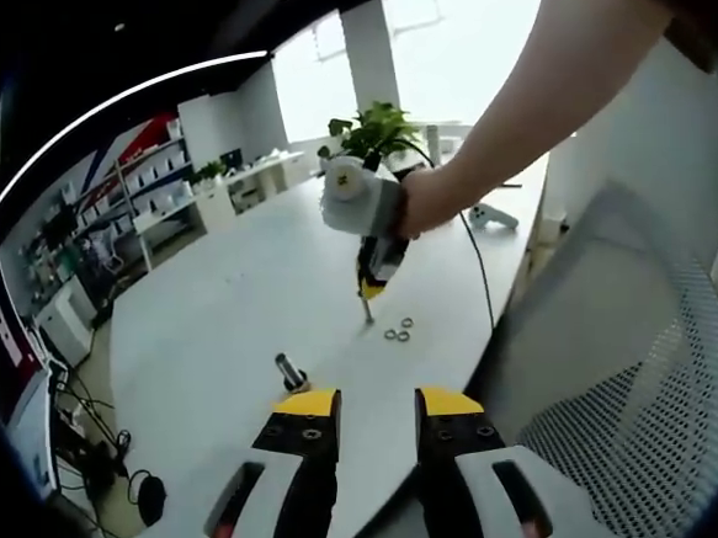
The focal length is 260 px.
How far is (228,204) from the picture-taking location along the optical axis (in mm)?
2862

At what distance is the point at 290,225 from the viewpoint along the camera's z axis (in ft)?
2.849

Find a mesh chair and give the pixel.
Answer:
(627, 393)

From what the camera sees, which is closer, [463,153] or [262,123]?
[463,153]

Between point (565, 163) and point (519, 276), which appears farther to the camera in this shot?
point (565, 163)

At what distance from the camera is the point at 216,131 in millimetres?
4482

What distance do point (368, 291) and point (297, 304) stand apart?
0.203 meters

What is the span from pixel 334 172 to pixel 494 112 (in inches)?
6.32

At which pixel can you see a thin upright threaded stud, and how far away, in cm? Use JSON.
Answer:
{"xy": [367, 309], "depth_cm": 40.9}

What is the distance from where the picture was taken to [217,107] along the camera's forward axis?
432.6 centimetres

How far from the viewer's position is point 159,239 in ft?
14.207

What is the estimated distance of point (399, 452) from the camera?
0.769ft

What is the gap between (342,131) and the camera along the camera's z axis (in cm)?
96.9

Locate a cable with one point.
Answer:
(485, 283)

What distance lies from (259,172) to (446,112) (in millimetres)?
2771

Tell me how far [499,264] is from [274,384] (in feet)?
1.524

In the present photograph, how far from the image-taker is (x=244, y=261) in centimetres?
71.5

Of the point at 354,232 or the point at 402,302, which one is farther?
the point at 402,302

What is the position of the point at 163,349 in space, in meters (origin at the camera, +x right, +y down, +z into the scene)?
(-0.451, 0.178, 0.452)

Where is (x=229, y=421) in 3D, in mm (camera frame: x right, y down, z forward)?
(-191, 218, 297)
